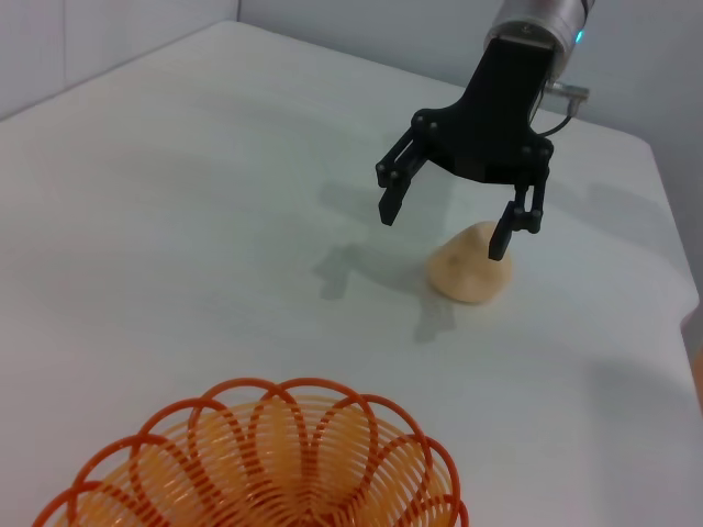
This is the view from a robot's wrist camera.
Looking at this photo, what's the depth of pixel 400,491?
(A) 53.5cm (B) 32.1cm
B
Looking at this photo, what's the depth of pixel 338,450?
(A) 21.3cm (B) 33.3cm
B
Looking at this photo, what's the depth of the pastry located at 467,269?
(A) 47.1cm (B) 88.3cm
A
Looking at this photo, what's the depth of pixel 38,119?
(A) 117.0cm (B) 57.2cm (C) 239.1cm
B
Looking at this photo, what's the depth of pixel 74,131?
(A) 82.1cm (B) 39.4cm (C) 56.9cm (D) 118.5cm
C
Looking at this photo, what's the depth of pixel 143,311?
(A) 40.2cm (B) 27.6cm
A
